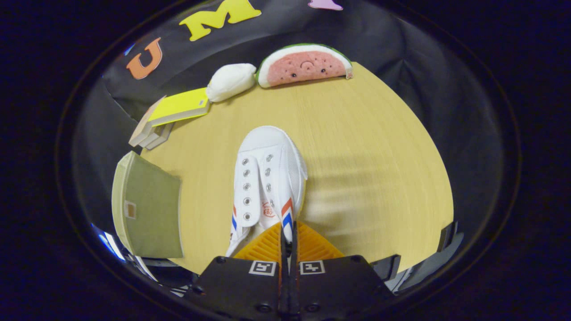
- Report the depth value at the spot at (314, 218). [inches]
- Estimated at 8.2 inches.
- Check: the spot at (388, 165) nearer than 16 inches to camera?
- yes
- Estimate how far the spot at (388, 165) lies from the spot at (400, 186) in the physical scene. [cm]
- About 5.1 centimetres apart.
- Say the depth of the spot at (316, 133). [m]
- 0.287 metres from the camera.
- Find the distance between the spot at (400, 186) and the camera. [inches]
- Looks like 7.7 inches.
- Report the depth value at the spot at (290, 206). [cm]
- Estimated at 12.7 centimetres.
